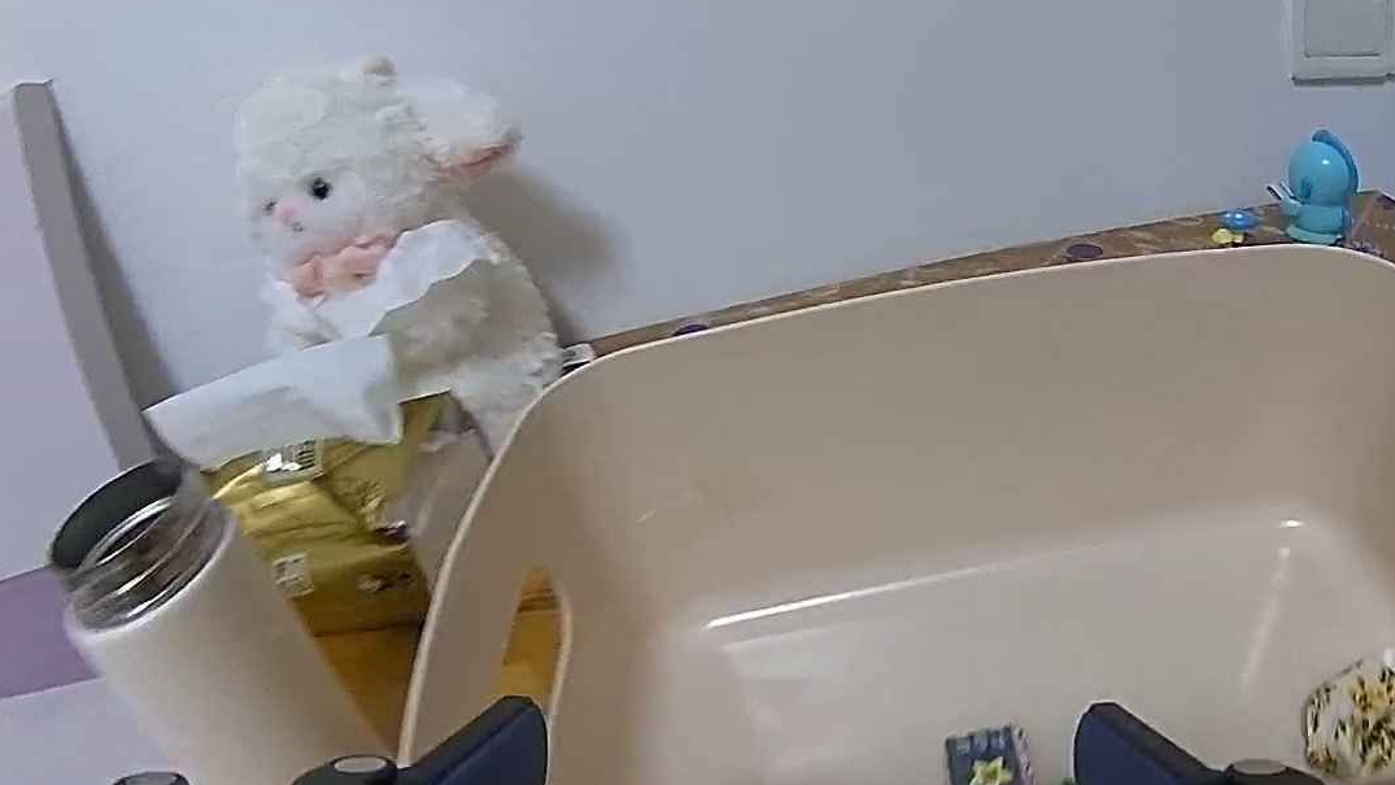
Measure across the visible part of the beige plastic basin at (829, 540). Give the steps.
Actual size ≈ 16.4 cm
Edges: (976, 280), (1066, 769)
Size in pixels = √((1066 − 976)² + (769 − 280)²) = 497 px
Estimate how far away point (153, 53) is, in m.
0.45
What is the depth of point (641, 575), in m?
0.35
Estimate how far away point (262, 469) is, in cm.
40.5
